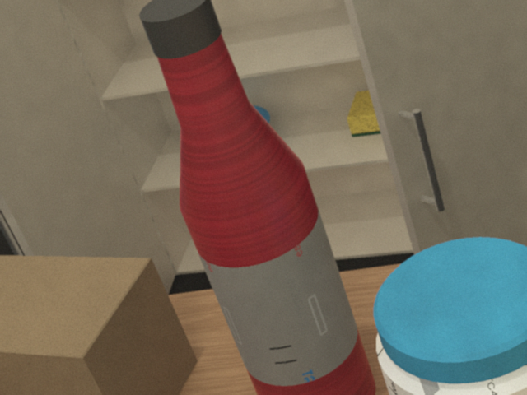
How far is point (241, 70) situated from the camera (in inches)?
68.98

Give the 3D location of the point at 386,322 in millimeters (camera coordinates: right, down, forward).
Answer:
(48, 48, 406)

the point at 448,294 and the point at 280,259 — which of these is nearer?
the point at 448,294

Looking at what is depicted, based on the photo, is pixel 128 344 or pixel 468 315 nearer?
pixel 468 315

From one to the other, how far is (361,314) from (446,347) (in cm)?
21.0

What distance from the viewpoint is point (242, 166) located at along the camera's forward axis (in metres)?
0.447

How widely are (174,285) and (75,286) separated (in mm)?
1464

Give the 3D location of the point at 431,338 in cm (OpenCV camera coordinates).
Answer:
(6.3, 5.3, 39.1)

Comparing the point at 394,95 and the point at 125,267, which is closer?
the point at 125,267

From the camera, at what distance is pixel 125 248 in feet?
6.041

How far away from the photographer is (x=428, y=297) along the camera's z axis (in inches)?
16.16

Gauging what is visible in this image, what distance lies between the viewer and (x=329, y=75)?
193.2 centimetres

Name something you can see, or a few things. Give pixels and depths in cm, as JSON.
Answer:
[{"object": "bottle", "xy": [254, 218], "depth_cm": 45.2}]

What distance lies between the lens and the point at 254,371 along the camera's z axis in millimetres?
513

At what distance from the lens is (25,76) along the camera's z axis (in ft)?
5.225

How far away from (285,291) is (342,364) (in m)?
0.059

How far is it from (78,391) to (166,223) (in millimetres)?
1498

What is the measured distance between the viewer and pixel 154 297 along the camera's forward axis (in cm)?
56.3
